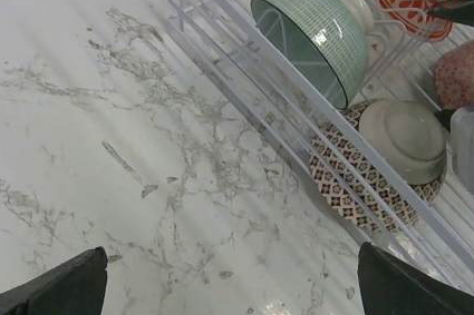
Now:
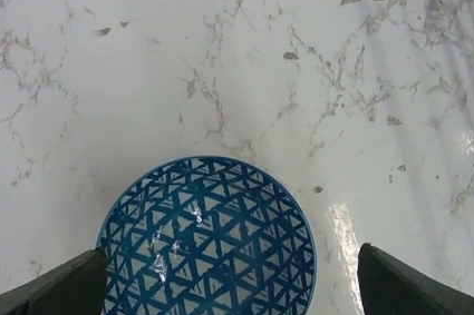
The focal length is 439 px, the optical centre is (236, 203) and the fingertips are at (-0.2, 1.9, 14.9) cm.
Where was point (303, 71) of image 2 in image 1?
[131, 266]
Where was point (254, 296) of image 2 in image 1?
out of view
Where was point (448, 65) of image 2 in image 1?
[251, 208]
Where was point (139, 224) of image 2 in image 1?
out of view
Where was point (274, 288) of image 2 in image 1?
out of view
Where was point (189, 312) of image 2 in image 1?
out of view
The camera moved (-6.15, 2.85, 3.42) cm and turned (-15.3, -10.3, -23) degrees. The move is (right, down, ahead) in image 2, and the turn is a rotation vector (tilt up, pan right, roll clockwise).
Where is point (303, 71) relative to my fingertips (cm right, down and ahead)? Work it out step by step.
In image 1: (131, 266)
Lens distortion: small
Corrected for the turn = (131, 266) rotated by (15.3, 10.3, 23) degrees = (217, 121)
Shift in x = 217 - 303 = -86 px
Pixels from centre = 217 - 236 = -19 px
Depth = (focal length · move right - pixels from centre · move ahead) / shift = (439 · (-6.15) - (-19) · 3.42) / (-86) = (-2699.85 - (-64.98)) / (-86) = -2634.87 / (-86) = 30.6 cm
Right of the camera = (x - centre x) · depth / focal length = (303 - 236) · 30.6 / 439 = 4.7 cm
Down from the camera = (y - centre y) · depth / focal length = (71 - 203) · 30.6 / 439 = -9.2 cm
From the fingertips = (right, down, depth) - fingertips = (4.7, -9.2, 30.6) - (-0.2, 1.9, 14.9) = (4.9, -11.1, 15.7) cm
Between the fingers? no
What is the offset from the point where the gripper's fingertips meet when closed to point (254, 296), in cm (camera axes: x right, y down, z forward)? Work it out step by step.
In image 1: out of view, so can't triangulate
Depth ≈ 26.9 cm
Right of the camera = (x - centre x) · depth / focal length = (254 - 236) · 26.9 / 439 = 1.1 cm
Down from the camera = (y - centre y) · depth / focal length = (296 - 203) · 26.9 / 439 = 5.7 cm
From the fingertips = (right, down, depth) - fingertips = (1.1, 5.7, 26.9) - (-0.2, 1.9, 14.9) = (1.3, 3.8, 12.0) cm
Between the fingers? no
